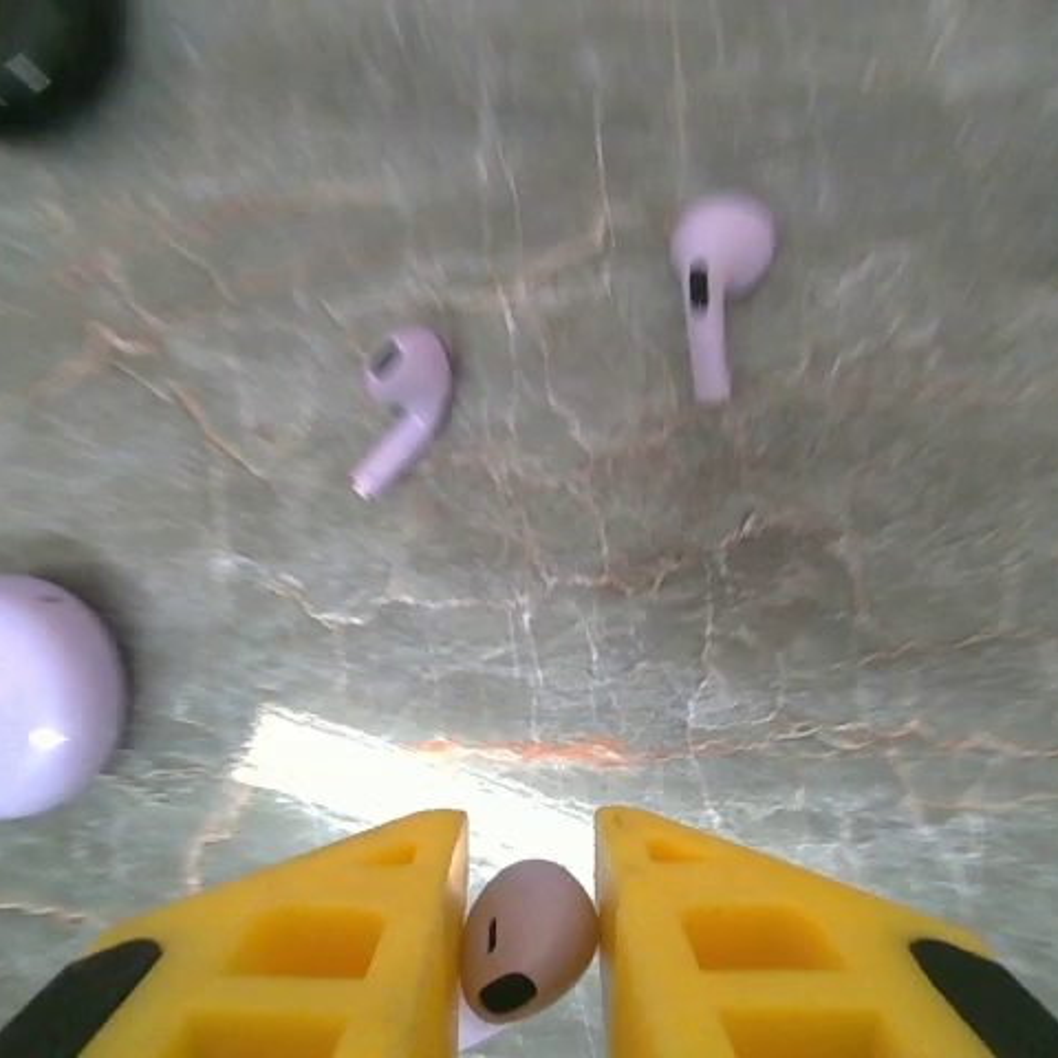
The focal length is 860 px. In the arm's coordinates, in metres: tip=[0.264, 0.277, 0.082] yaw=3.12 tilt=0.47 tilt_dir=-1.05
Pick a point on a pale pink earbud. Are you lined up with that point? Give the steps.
Pale pink earbud: at (527, 937)
Spot straight below the gripper: (534, 845)
Gap right in the picture ≈ 0.002 m
Gap up in the picture ≈ -0.005 m
Picture right, in the arm's axes = (cos(yaw), sin(yaw)) = (cos(3.12), sin(3.12)) = (-1.000, 0.022)
Picture up, in the arm's axes = (-sin(yaw), cos(yaw)) = (-0.022, -1.000)
Move = gap right * picture right + gap up * picture up = 0.002 * (-1.000, 0.022) + (-0.005) * (-0.022, -1.000) = (-0.002, 0.005) m
Goal = tip + move = (0.264, 0.277) + (-0.002, 0.005) = (0.262, 0.282) m
Length of the move = sqrt((-0.002)^2 + 0.005^2) = 0.005 m
Lined up (within 0.02 m)? 0.005 < 0.02, so yes
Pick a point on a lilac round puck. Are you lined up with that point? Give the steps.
Lilac round puck: at (3, 695)
Spot straight below the gripper: (534, 845)
Gap right in the picture ≈ -0.118 m
Gap up in the picture ≈ -0.002 m
Picture right, in the arm's axes = (cos(yaw), sin(yaw)) = (cos(3.12), sin(3.12)) = (-1.000, 0.022)
Picture up, in the arm's axes = (-sin(yaw), cos(yaw)) = (-0.022, -1.000)
Move = gap right * picture right + gap up * picture up = -0.118 * (-1.000, 0.022) + (-0.002) * (-0.022, -1.000) = (0.118, -0.001) m
Goal = tip + move = (0.264, 0.277) + (0.118, -0.001) = (0.382, 0.276) m
Length of the move = sqrt(0.118^2 + (-0.001)^2) = 0.118 m
Lined up (within 0.02 m)? 0.118 >= 0.02, so no
